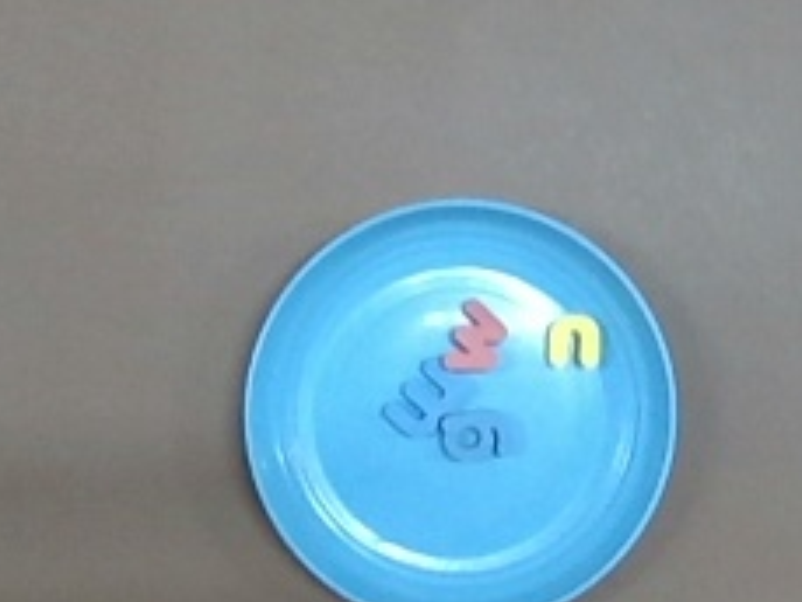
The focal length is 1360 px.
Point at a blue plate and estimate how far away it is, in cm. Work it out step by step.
Position in the image: (457, 390)
Endpoints: (246, 414), (674, 414)
Span in the image = 674 − 246 = 428 px
Actual span ≈ 19.6 cm
Distance = focal length × actual span / span in the image = 1360 × 19.6 / 428 = 62.3 cm
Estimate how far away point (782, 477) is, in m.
0.64
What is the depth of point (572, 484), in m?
0.64
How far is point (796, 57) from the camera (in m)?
0.63
